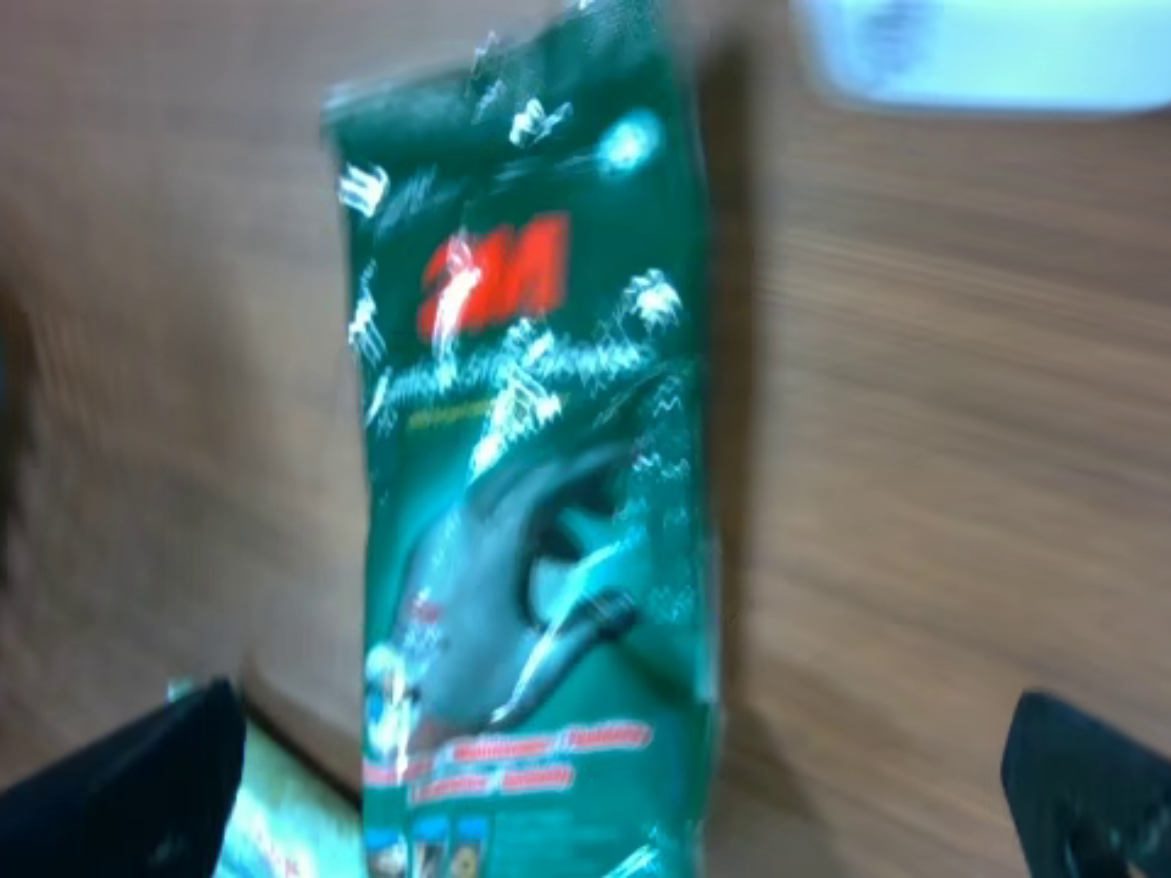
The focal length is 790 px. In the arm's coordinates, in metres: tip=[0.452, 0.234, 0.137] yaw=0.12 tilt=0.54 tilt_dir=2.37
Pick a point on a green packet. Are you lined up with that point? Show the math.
Green packet: pixel (520, 169)
Where the gripper would land: (808, 547)
Error right in the picture ~ -0.084 m
Error up in the picture ~ 0.114 m
Picture right, in the arm's axes = (cos(yaw), sin(yaw)) = (cos(0.12), sin(0.12)) = (0.993, 0.120)
Picture up, in the arm's axes = (-sin(yaw), cos(yaw)) = (-0.120, 0.993)
Move = error right * picture right + error up * picture up = -0.084 * (0.993, 0.120) + 0.114 * (-0.120, 0.993) = (-0.097, 0.103) m
Target = tip + move = (0.452, 0.234) + (-0.097, 0.103) = (0.355, 0.337) m
Length of the move = sqrt((-0.097)**2 + 0.103**2) = 0.141 m
Lined up (within 0.02 m)? 0.141 >= 0.02, so no
